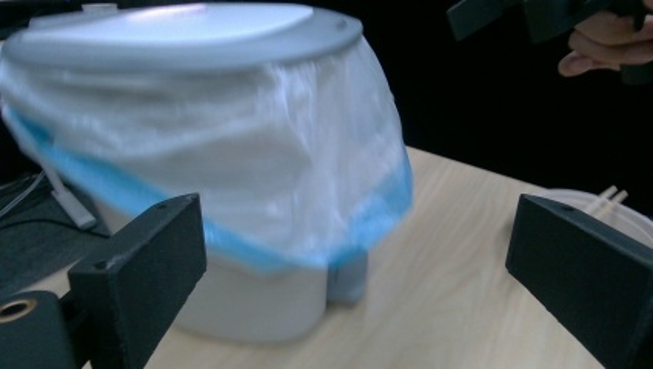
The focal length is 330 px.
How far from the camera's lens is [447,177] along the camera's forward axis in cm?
51.3

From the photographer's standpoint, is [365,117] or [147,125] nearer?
[147,125]

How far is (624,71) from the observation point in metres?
0.25

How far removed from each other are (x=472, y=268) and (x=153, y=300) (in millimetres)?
360

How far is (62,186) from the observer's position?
1664 mm

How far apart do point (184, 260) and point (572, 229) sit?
0.293 ft

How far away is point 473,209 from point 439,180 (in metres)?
0.08

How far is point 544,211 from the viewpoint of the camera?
0.08 meters

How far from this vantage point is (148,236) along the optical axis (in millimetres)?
64

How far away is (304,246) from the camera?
0.657ft

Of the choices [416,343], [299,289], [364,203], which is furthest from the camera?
[416,343]

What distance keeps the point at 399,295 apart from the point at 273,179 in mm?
209

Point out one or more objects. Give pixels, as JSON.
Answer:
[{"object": "bin", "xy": [233, 176]}]

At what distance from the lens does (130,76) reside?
17.6 cm

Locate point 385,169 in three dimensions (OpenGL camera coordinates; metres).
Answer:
(0.041, 0.009, -0.226)

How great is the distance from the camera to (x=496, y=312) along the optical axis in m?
0.32

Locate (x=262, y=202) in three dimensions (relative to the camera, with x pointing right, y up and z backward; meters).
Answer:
(-0.037, -0.011, -0.197)

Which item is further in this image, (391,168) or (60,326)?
(391,168)
